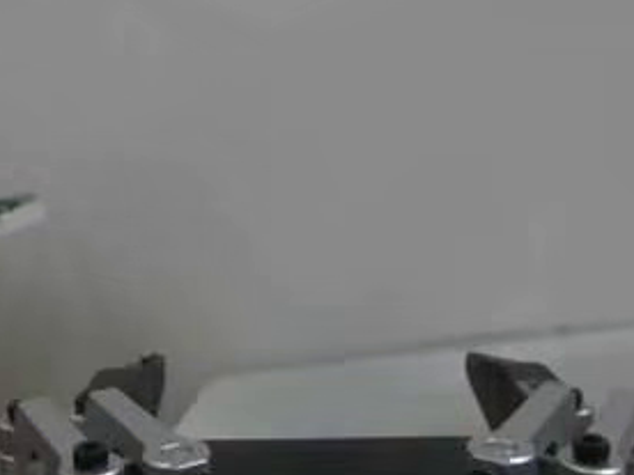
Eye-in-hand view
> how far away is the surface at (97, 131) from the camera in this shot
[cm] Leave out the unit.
75.1
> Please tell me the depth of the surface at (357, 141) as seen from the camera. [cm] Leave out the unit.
71.4
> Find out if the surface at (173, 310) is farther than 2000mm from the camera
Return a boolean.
False
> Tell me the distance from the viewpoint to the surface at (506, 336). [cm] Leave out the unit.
72.8
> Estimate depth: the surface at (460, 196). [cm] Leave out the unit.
71.1
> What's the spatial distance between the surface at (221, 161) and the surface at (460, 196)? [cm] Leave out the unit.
23.0
